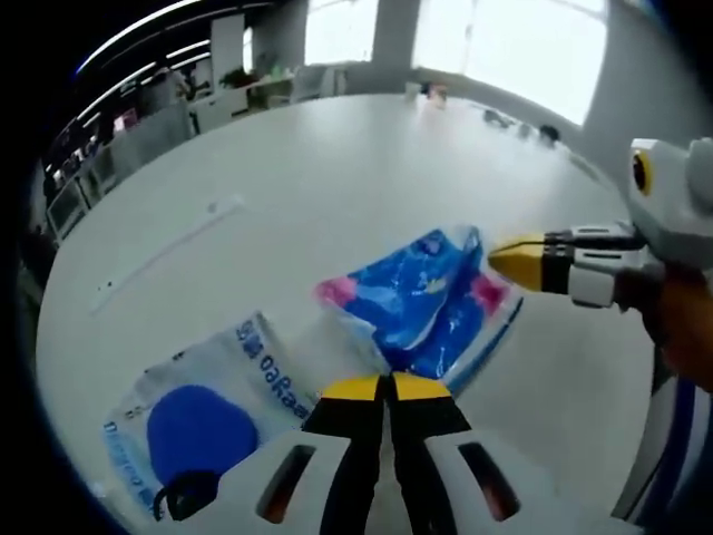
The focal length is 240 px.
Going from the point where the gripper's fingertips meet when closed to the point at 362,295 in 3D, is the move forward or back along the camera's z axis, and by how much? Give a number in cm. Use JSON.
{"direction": "forward", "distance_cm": 2.9}

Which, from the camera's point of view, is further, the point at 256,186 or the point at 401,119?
the point at 401,119

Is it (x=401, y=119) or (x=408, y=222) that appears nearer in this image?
(x=408, y=222)

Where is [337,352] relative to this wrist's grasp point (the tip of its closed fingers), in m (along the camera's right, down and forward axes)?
(-0.028, 0.006, 0.038)

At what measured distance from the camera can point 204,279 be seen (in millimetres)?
187

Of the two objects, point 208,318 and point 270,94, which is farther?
point 270,94

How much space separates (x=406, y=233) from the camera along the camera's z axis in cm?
24.7

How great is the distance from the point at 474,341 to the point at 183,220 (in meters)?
0.376

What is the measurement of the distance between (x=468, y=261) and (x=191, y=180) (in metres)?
0.470

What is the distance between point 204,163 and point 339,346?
0.480 metres

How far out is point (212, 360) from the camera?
0.133 m

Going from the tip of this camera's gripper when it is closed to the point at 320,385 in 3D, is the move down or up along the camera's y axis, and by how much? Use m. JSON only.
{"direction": "down", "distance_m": 0.025}

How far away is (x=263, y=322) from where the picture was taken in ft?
0.486

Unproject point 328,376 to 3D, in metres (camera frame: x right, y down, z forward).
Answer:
(-0.035, 0.070, 0.150)

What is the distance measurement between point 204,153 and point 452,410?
2.104 ft

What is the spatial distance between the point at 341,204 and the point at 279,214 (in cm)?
7.5

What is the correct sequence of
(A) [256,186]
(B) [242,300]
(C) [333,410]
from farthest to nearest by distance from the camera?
(A) [256,186] > (B) [242,300] > (C) [333,410]

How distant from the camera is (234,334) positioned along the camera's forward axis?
14.4cm

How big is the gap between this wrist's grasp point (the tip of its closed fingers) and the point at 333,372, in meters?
0.044

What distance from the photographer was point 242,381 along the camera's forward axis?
0.129 m

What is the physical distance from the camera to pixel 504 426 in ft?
0.430

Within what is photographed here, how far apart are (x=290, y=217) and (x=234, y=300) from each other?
0.377ft

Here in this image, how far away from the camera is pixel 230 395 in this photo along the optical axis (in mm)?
122

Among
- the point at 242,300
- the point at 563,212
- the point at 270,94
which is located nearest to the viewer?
the point at 242,300

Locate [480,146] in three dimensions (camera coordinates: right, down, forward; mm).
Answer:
(252, -318, 487)

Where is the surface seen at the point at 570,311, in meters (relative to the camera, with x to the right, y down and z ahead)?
(0.216, 0.042, 0.200)

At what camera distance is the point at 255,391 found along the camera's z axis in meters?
0.127
